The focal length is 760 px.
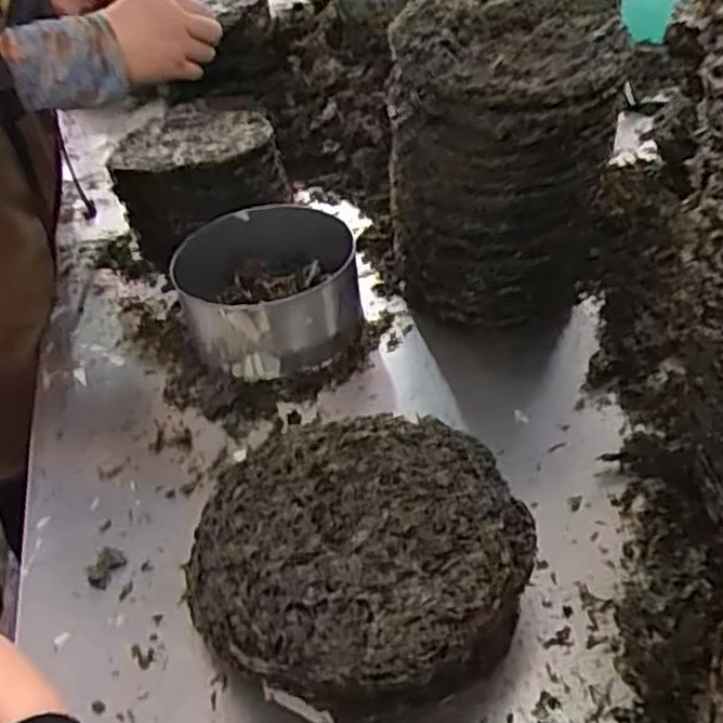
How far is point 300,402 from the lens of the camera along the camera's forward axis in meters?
0.74

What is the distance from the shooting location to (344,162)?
3.478ft

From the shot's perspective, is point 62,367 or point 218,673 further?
point 62,367

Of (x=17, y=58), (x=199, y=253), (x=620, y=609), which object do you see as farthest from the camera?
(x=199, y=253)

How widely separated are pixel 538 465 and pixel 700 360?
0.544 ft

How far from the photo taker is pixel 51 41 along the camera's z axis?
2.173 ft

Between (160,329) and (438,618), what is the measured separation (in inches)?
21.15

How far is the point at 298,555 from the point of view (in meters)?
0.47

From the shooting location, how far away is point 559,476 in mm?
629

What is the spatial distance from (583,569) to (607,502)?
6.9cm

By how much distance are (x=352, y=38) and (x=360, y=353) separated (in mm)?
746

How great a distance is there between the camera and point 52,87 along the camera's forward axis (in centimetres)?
66.3

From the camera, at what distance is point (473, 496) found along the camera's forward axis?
49.3 centimetres

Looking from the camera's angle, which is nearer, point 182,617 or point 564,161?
point 182,617

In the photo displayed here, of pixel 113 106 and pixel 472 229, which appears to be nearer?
pixel 472 229

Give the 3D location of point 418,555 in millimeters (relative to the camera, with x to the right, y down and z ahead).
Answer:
(35, 120, 468)

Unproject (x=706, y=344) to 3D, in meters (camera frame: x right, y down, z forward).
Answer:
(0.233, -0.011, 0.513)

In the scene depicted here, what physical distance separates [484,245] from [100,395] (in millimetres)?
422

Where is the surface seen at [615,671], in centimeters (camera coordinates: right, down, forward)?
(16.6, 20.2, 49.6)

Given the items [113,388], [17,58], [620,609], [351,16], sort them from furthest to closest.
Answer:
[351,16], [113,388], [17,58], [620,609]

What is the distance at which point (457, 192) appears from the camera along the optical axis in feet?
2.25

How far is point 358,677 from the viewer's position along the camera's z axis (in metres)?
0.41

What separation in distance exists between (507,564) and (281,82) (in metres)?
1.10
